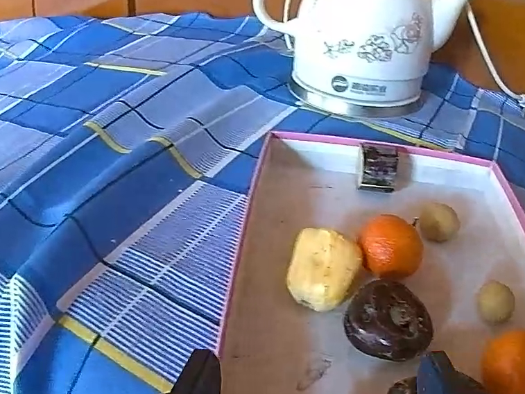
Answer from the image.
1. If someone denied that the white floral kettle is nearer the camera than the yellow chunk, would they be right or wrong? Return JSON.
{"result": "right"}
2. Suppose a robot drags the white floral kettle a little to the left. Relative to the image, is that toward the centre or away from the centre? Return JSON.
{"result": "toward the centre"}
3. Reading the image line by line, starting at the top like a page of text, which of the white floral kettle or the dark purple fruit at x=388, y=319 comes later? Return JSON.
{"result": "the dark purple fruit"}
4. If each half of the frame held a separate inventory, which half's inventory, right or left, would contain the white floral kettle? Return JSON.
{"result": "right"}
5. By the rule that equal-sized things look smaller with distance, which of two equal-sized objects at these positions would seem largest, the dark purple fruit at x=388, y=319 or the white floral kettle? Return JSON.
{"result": "the dark purple fruit"}
